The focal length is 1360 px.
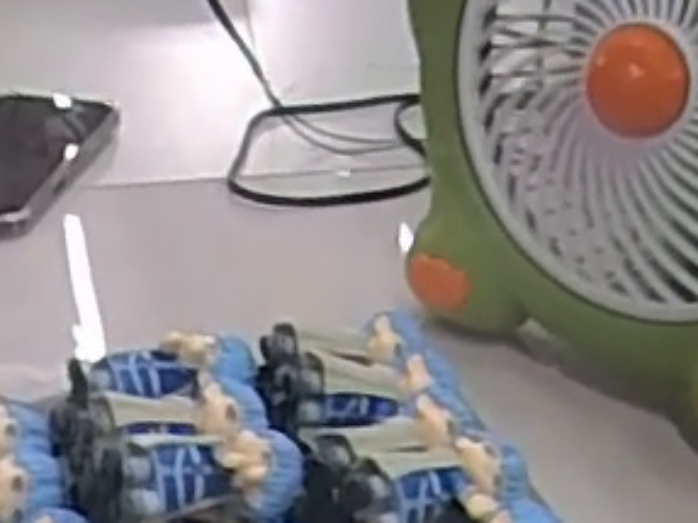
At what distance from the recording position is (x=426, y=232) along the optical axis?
0.59 metres

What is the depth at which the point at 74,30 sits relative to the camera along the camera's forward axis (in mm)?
1045

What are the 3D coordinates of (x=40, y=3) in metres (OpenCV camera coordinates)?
(-0.252, -0.210, 1.103)

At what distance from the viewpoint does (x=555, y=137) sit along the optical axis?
55.1 centimetres

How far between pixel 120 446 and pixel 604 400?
22.2 cm

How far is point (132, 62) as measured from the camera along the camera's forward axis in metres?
1.01

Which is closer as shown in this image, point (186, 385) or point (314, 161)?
point (186, 385)

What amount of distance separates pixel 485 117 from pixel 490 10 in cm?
4.5

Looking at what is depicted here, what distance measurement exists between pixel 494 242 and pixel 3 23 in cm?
66.2

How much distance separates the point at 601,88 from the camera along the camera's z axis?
52.3cm

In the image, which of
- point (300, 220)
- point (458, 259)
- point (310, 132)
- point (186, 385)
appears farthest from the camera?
point (310, 132)

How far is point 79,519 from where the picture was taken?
17.13 inches

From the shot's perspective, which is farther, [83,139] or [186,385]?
[83,139]

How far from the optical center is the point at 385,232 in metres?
0.72

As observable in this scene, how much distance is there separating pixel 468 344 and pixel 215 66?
1.496 feet

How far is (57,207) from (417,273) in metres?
0.21

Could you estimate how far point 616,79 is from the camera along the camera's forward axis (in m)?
0.52

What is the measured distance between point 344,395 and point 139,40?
1.955ft

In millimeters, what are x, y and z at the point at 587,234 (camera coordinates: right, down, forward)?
(108, -12, 611)

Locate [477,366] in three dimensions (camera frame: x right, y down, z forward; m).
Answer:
(0.055, 0.044, 0.578)

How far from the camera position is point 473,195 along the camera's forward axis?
57.0 centimetres

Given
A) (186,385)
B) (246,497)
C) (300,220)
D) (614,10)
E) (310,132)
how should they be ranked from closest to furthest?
1. (246,497)
2. (186,385)
3. (614,10)
4. (300,220)
5. (310,132)

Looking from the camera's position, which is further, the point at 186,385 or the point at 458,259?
the point at 458,259
